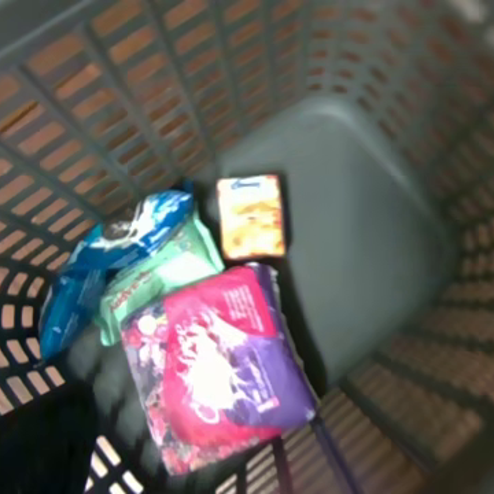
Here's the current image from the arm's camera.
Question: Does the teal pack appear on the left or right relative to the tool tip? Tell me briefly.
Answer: My answer: left.

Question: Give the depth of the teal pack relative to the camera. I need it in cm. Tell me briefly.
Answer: It's roughly 37.3 centimetres from the lens.

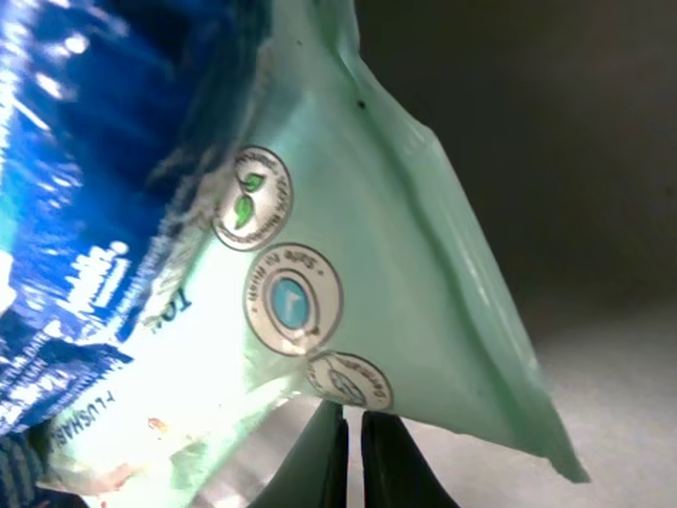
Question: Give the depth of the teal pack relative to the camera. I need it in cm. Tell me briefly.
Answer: It's roughly 6.0 centimetres from the lens.

